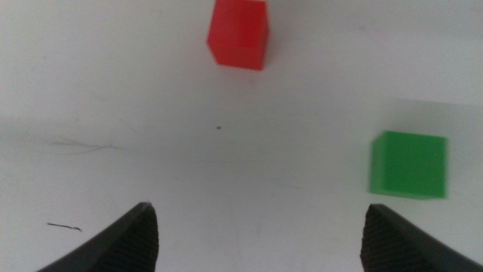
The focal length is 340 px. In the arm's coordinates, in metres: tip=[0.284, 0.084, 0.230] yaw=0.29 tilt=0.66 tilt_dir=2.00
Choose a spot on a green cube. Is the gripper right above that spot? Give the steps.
Green cube: at (408, 161)
Spot straight below the gripper: (272, 240)
Error right in the picture ≈ 0.111 m
Error up in the picture ≈ 0.060 m
Picture right, in the arm's axes = (cos(yaw), sin(yaw)) = (cos(0.29), sin(0.29)) = (0.958, 0.286)
Picture up, in the arm's axes = (-sin(yaw), cos(yaw)) = (-0.286, 0.958)
Move = error right × picture right + error up × picture up = 0.111 × (0.958, 0.286) + 0.060 × (-0.286, 0.958) = (0.089, 0.089) m
Goal = tip + move = (0.284, 0.084) + (0.089, 0.089) = (0.373, 0.173) m
Length of the move = √(0.089² + 0.089²) = 0.126 m
Lined up (within 0.02 m)? 0.126 ≥ 0.02, so no
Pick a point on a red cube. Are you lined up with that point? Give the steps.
Red cube: at (238, 27)
Spot straight below the gripper: (272, 240)
Error right in the picture ≈ -0.024 m
Error up in the picture ≈ 0.188 m
Picture right, in the arm's axes = (cos(yaw), sin(yaw)) = (cos(0.29), sin(0.29)) = (0.958, 0.286)
Picture up, in the arm's axes = (-sin(yaw), cos(yaw)) = (-0.286, 0.958)
Move = error right × picture right + error up × picture up = -0.024 × (0.958, 0.286) + 0.188 × (-0.286, 0.958) = (-0.077, 0.173) m
Goal = tip + move = (0.284, 0.084) + (-0.077, 0.173) = (0.207, 0.257) m
Length of the move = √((-0.077)² + 0.173²) = 0.189 m
Lined up (within 0.02 m)? 0.189 ≥ 0.02, so no
